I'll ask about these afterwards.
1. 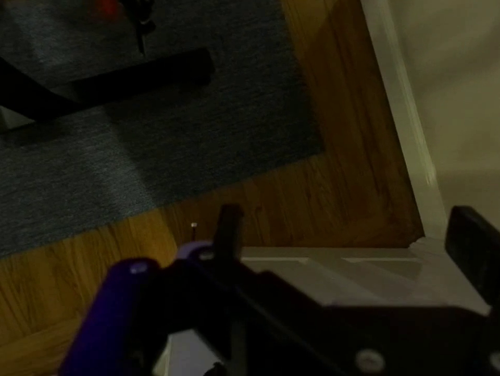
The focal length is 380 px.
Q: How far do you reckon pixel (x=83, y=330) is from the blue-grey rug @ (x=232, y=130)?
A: 1.22 metres.
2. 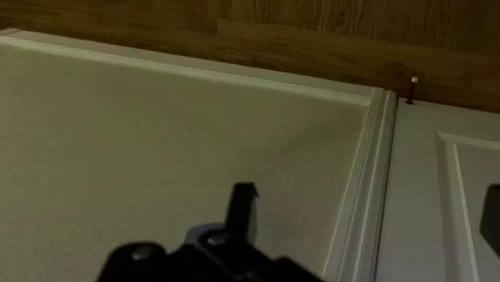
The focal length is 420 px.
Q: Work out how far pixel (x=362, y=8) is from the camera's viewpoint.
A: 1.20 metres.
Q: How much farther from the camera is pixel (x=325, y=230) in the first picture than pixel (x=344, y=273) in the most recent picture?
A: 0.77 metres.
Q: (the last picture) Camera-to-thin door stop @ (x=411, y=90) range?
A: 1.21 metres.
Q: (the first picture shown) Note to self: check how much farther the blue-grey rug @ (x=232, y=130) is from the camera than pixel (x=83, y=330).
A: 1.20 metres.
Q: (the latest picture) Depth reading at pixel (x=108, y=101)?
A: 1.13 metres.
